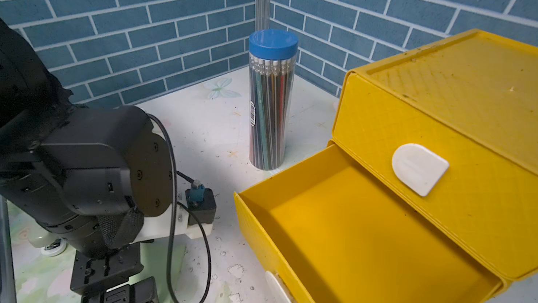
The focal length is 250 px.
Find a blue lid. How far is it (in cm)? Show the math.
Pixel: (272, 44)
Endpoints: (249, 44), (297, 44)
Size in the image = 297 − 249 = 48 px
True size ≈ 6.2 cm
Depth = focal length × true size / size in the image = 250 × 6.2 / 48 = 32.3 cm
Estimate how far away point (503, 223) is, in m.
0.167
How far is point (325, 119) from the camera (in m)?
0.571
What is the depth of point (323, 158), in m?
0.309
